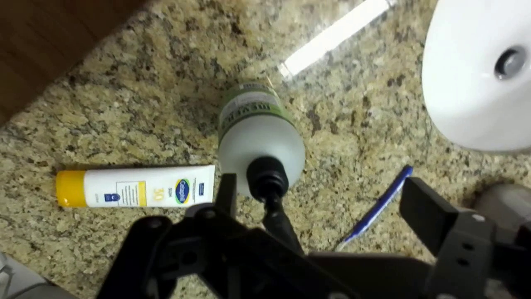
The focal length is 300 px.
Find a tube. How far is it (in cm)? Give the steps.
Pixel: (177, 187)
Endpoints: (135, 168), (136, 206)
Apparent size = sqrt((136 - 135)^2 + (206 - 168)^2) = 38 px
Real size ≈ 4.5 cm
Depth = focal length * real size / apparent size = 300 * 4.5 / 38 = 35.5 cm
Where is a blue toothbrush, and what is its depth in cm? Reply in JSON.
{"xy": [367, 219], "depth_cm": 42.5}
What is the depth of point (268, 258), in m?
0.085
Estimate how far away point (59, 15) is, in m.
0.971
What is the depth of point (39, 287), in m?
1.018
